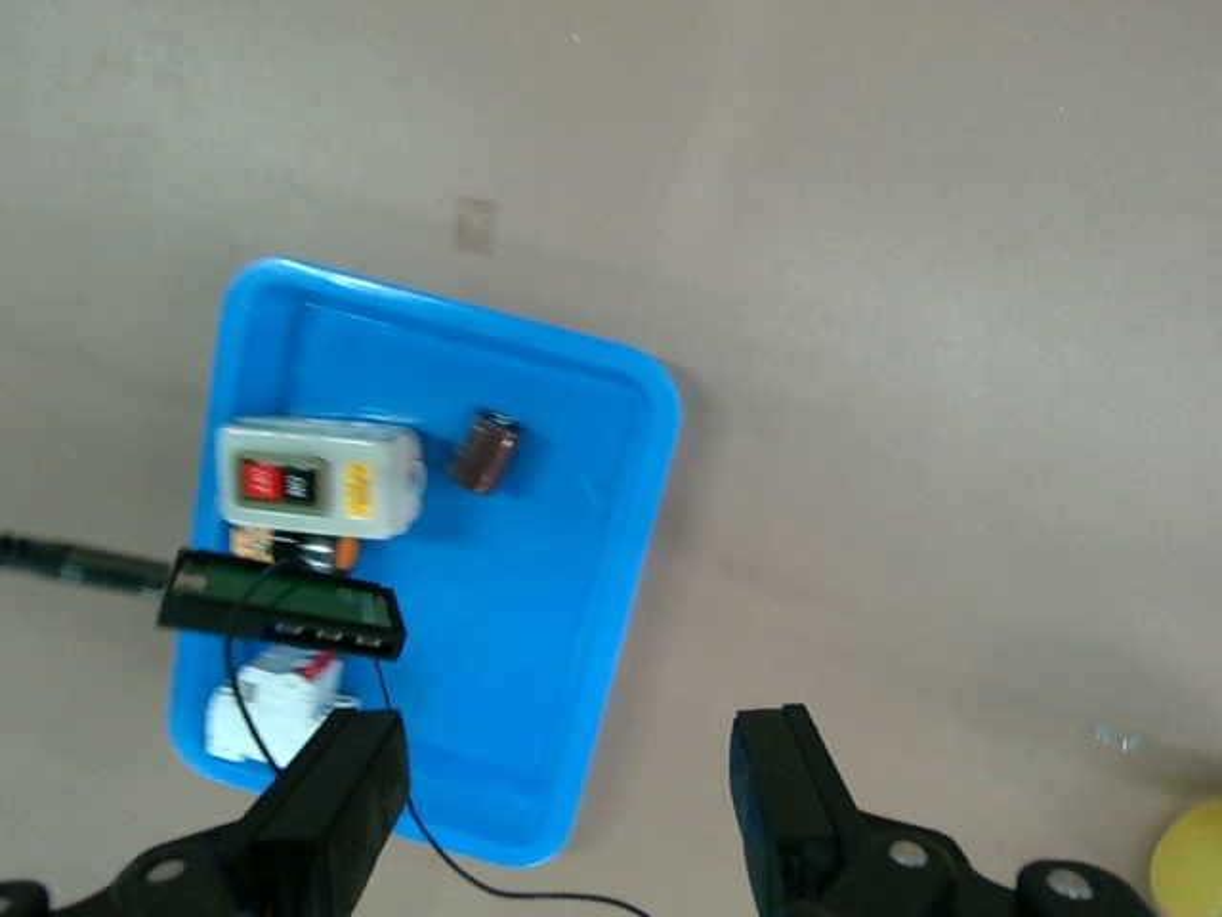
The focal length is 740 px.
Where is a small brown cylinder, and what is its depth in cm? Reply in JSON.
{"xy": [489, 451], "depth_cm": 41.5}
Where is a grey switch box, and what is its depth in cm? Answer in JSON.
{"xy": [314, 474], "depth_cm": 39.6}
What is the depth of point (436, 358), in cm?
43.1
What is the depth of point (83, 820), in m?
0.53
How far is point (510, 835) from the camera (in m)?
0.46
